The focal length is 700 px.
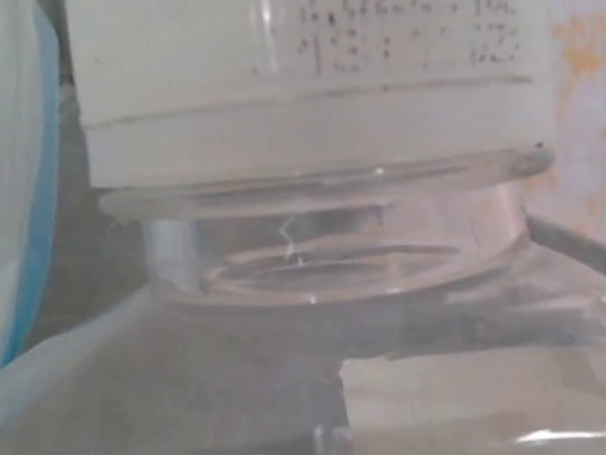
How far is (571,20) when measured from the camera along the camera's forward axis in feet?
1.67

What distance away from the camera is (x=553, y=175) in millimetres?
593

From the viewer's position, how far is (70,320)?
476 millimetres

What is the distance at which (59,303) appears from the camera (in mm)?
485
